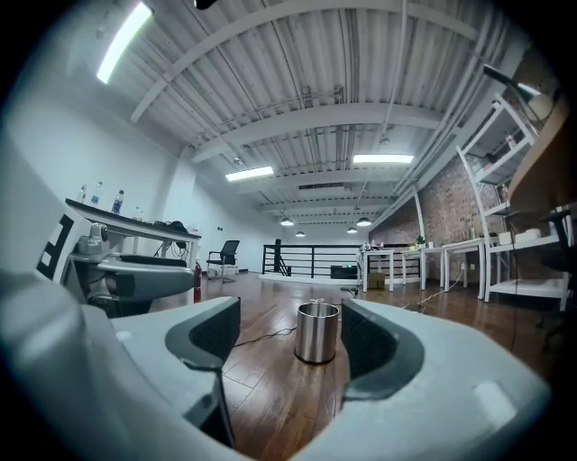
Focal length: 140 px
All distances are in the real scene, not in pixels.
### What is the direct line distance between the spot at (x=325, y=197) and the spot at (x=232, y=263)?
4.00 m

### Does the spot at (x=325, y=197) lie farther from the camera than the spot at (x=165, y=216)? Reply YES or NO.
YES

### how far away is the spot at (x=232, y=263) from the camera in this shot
2.80 m

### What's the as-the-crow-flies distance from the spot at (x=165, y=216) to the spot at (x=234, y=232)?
2.33 m

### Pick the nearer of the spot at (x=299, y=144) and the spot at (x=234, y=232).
the spot at (x=299, y=144)

